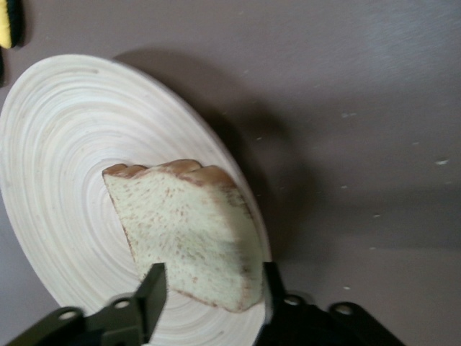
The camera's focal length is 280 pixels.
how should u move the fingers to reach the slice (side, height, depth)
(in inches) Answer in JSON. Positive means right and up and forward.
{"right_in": -0.8, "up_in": 1.1, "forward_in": 1.2}

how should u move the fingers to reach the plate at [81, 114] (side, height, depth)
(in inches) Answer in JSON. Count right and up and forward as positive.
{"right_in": -4.6, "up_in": 4.0, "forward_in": 3.3}

